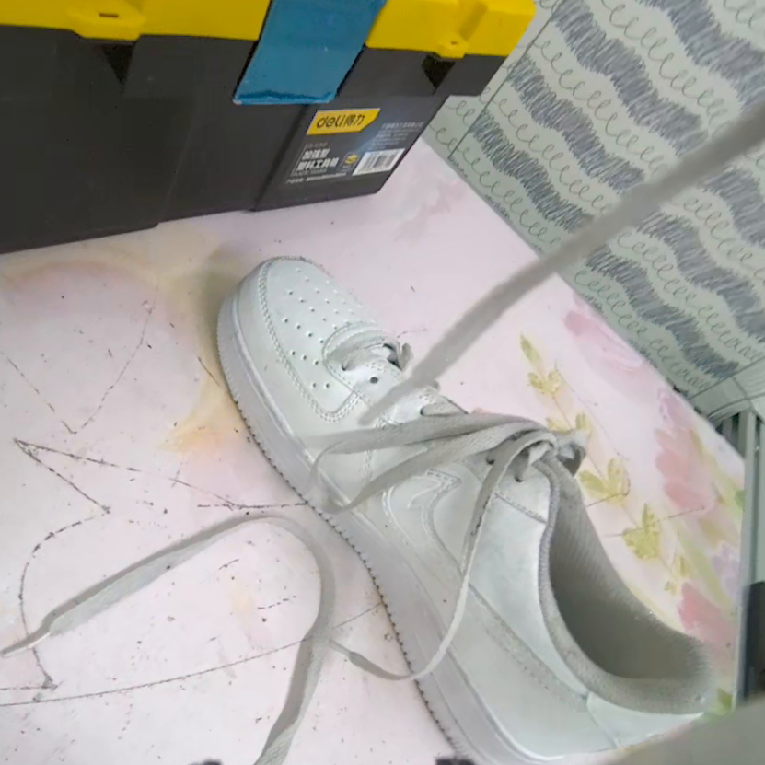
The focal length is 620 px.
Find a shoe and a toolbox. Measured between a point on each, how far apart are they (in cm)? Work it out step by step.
Shoe: at (545, 658), depth ≈ 25.4 cm
Toolbox: at (78, 72), depth ≈ 23.5 cm
Gap across the image ≈ 28.2 cm
Depth gap = 25.4 - 23.5 = 1.9 cm
Straight-line distance = √(gap across the image² + depth gap²) = √(28.2² + 1.9²) = 28.3 cm
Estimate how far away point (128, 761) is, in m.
0.243
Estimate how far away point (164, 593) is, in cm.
27.8
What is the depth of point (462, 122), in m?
0.617
